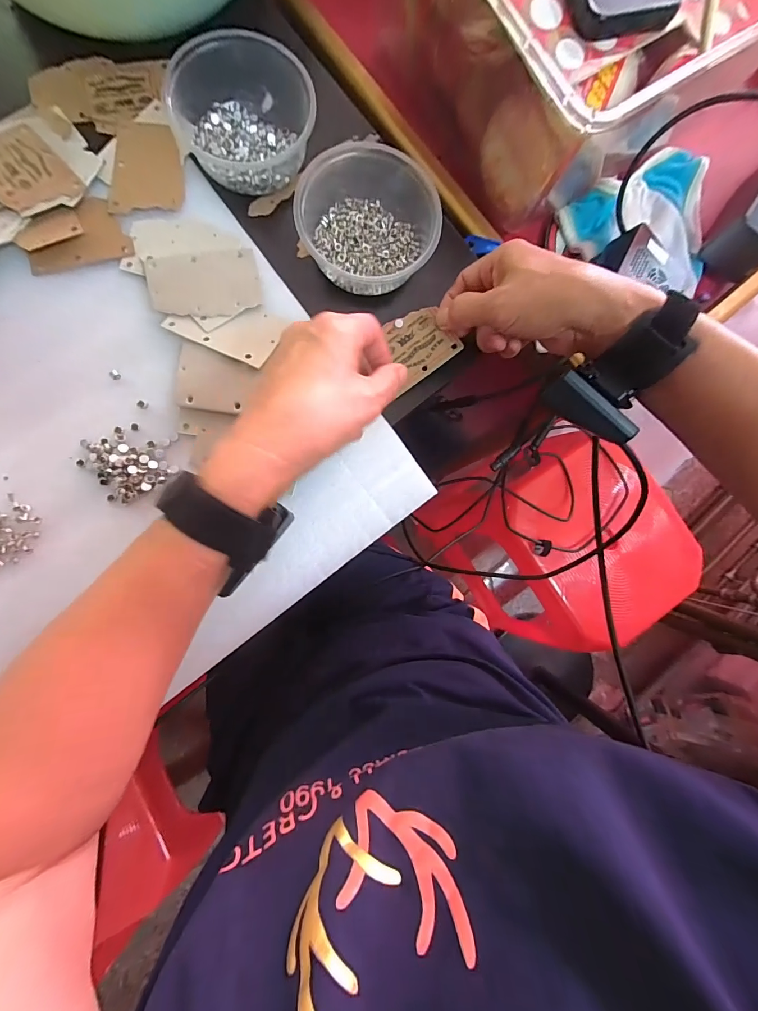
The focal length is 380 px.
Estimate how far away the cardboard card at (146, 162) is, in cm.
31.3
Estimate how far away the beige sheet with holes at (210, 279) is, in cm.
30.5
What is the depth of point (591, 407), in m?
0.275
